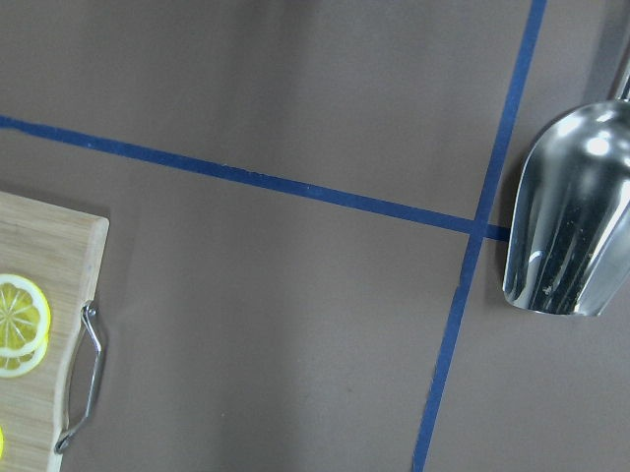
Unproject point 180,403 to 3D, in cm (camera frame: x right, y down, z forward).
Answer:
(-10.3, 12.8, 34.4)

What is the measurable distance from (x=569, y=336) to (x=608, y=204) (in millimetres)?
102

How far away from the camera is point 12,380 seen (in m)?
0.33

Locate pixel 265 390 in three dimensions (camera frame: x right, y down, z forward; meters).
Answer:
(-0.038, 0.118, 0.342)

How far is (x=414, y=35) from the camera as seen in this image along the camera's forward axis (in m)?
0.32

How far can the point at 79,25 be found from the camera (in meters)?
0.32

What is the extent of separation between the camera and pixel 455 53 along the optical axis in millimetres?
316

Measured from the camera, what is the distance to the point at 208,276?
336 millimetres

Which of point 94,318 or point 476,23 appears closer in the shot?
point 476,23

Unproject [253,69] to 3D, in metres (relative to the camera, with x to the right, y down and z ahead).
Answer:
(-0.044, -0.117, 0.321)

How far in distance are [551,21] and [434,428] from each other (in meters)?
0.30

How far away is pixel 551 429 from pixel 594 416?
0.106 ft

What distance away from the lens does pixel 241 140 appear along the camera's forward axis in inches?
12.83

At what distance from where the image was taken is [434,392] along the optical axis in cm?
33.8

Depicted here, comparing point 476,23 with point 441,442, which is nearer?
point 476,23

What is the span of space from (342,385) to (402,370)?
46 millimetres

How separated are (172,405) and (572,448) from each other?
301 mm

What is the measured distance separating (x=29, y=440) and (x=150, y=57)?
0.29 meters

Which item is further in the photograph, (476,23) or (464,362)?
(464,362)

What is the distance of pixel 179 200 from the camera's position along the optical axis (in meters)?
0.33

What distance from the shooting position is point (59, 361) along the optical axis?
0.33 m
